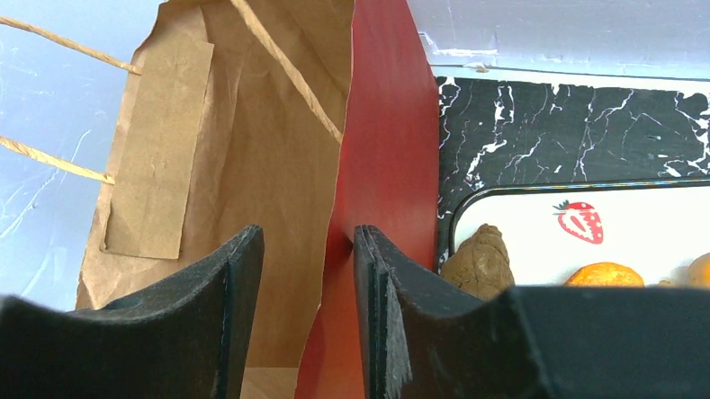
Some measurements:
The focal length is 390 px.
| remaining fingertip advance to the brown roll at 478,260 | 62mm |
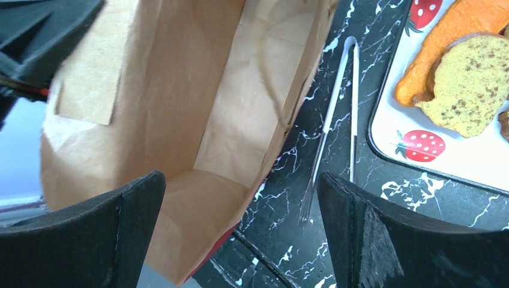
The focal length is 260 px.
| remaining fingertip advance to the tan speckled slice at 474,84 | 156mm |
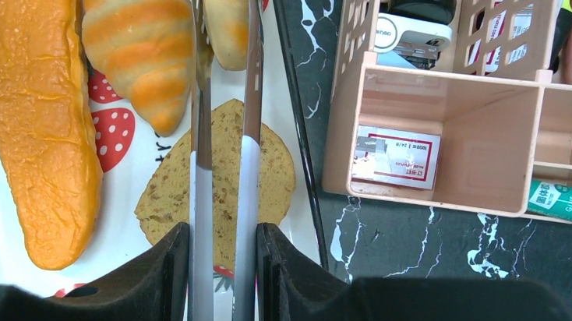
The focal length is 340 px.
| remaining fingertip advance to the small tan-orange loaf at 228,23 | 125mm |
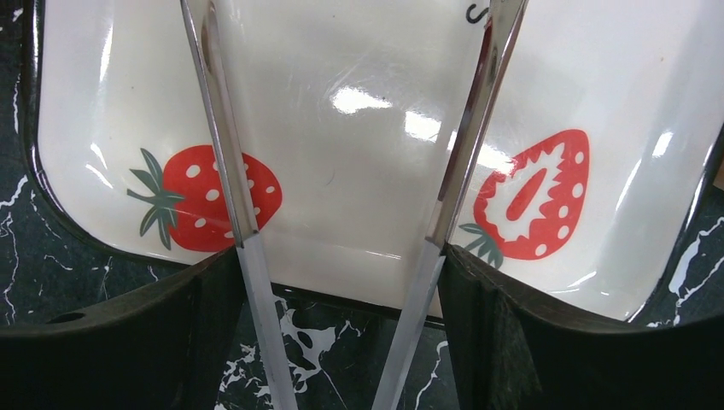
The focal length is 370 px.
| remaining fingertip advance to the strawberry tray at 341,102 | 48mm |
